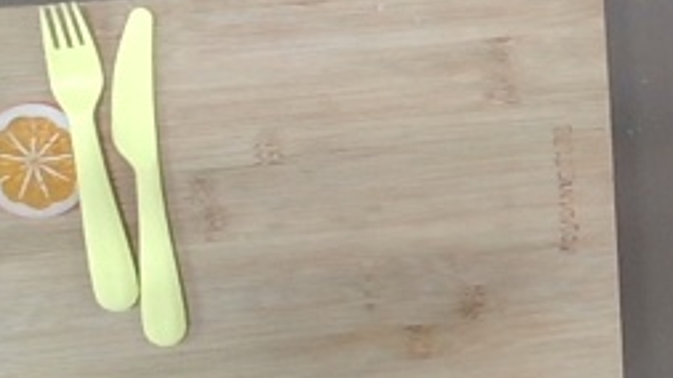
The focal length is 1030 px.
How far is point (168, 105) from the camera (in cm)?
51.9
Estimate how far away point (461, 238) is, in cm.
54.2
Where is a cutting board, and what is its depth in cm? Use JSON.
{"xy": [392, 145], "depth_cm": 53.3}
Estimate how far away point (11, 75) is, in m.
0.508
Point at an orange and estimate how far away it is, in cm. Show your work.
Position in the image: (25, 158)
Endpoints: (27, 105), (27, 216)
Size in the image = 216 - 105 = 111 px
Actual size ≈ 5.6 cm
Distance from the camera = focal length × actual size / size in the image = 1030 × 5.6 / 111 = 52.0 cm
